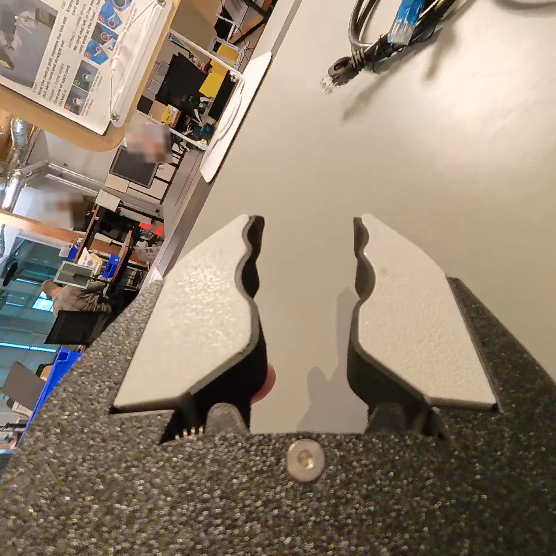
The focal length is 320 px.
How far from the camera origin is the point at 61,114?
53.1 centimetres

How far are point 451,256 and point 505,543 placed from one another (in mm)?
98

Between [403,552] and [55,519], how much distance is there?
0.049 m

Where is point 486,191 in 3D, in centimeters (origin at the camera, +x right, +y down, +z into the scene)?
(8.3, -3.4, 11.4)

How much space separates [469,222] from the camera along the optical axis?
118mm

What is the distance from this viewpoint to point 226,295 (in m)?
0.089

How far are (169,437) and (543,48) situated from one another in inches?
7.02

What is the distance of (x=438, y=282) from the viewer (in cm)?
8.6

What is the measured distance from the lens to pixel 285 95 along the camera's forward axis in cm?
34.8

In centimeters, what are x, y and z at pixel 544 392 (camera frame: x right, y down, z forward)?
(5.3, 2.2, 6.1)

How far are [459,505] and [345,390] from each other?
0.351 ft

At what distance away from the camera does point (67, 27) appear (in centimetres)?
47.7

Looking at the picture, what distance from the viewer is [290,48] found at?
0.386 metres

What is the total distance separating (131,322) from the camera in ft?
0.275

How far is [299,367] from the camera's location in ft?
0.610

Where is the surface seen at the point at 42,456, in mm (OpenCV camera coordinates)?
(-39, 29, 62)
